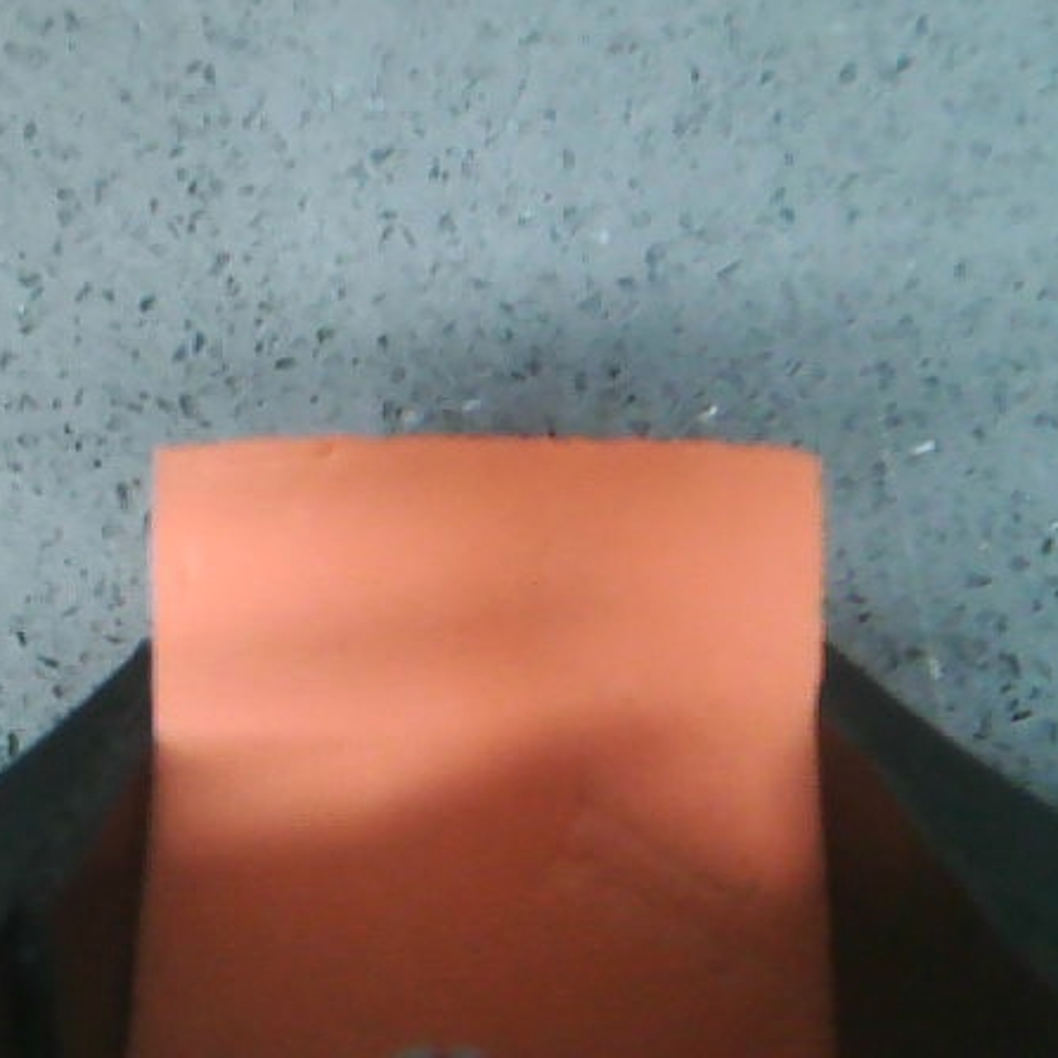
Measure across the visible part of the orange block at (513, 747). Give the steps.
Real size ≈ 5.5 cm
Opposite edges: (157, 747), (815, 747)
Apparent size = 815 − 157 = 658 px
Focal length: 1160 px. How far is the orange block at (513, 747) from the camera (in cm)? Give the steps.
Distance = focal length × real size ÷ apparent size = 1160 × 5.5 ÷ 658 = 9.7 cm
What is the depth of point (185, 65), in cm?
18.6
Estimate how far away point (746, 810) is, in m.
0.097
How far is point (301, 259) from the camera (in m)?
0.178
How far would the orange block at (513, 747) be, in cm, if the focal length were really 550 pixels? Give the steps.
Distance = focal length × real size ÷ apparent size = 550 × 5.5 ÷ 658 = 4.6 cm
